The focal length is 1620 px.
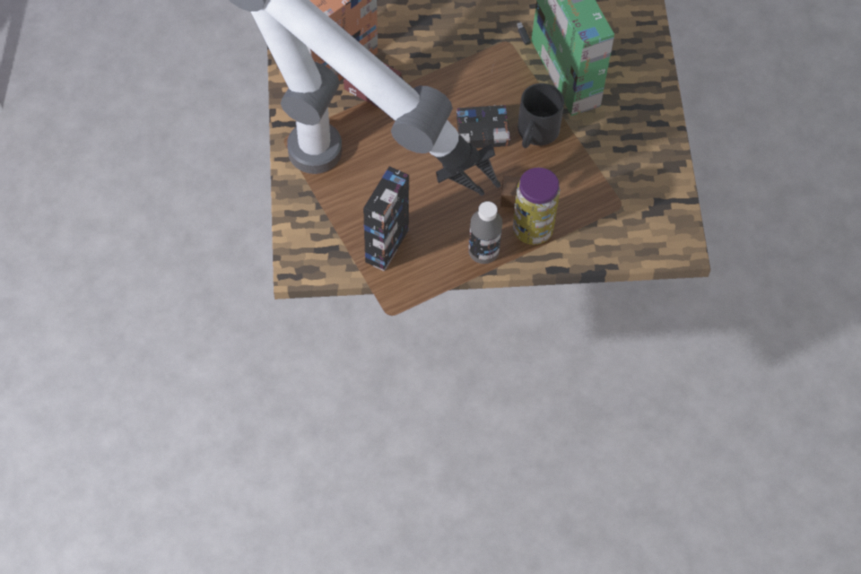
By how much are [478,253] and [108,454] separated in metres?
1.162

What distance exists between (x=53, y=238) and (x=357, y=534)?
1.027 meters

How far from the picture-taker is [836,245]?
382.0cm

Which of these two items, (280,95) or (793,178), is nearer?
(280,95)

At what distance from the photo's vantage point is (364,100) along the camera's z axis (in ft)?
9.766

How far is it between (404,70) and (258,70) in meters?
1.092

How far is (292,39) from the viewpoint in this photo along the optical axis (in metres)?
2.627

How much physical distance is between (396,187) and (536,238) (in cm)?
29.0

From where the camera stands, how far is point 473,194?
2.887 meters

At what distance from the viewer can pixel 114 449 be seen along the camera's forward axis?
3540 mm

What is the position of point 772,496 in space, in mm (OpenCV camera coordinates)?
(745, 456, 3517)

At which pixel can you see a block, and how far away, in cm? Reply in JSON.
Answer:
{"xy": [509, 191], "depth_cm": 284.3}

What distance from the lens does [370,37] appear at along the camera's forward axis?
2.970 m

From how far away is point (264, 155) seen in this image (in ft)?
12.824

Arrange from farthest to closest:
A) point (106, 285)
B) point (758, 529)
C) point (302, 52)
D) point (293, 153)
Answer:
point (106, 285) > point (758, 529) > point (293, 153) > point (302, 52)

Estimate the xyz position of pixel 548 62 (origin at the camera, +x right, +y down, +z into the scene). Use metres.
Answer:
(0.219, -0.417, 2.995)

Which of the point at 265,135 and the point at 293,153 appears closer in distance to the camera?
the point at 293,153

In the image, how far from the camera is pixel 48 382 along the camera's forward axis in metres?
3.613
